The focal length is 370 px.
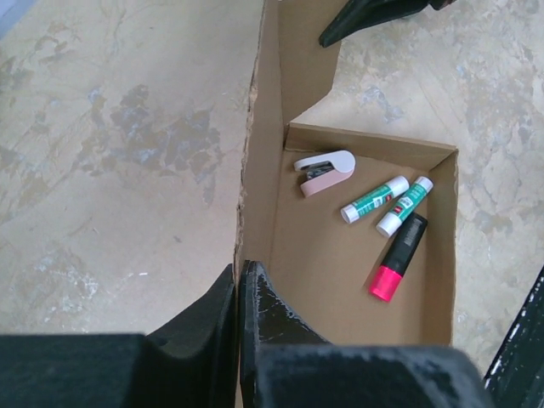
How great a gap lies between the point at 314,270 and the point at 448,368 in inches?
15.13

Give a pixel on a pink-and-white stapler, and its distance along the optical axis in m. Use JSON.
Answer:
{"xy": [323, 170], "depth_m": 0.415}

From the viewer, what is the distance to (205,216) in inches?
16.50

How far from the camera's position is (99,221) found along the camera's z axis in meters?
0.410

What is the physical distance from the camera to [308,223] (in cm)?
42.1

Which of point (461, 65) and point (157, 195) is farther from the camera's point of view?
point (461, 65)

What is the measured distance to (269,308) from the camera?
0.324 feet

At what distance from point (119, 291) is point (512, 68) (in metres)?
0.560

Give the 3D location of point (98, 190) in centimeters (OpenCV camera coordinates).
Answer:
(-20.1, -1.5, 41.7)

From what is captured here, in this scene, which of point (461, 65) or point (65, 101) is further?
point (461, 65)

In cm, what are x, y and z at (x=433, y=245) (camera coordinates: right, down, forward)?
(17.9, 4.6, 40.8)

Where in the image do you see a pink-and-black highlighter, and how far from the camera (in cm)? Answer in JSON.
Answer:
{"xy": [397, 259], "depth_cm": 40.5}

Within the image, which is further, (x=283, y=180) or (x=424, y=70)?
(x=424, y=70)

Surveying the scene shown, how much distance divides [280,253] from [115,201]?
0.199 m

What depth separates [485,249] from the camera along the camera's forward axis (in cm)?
43.2

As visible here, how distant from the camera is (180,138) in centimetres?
43.4

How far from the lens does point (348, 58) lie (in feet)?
1.534

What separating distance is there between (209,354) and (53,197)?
425mm

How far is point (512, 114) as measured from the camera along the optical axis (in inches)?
18.38
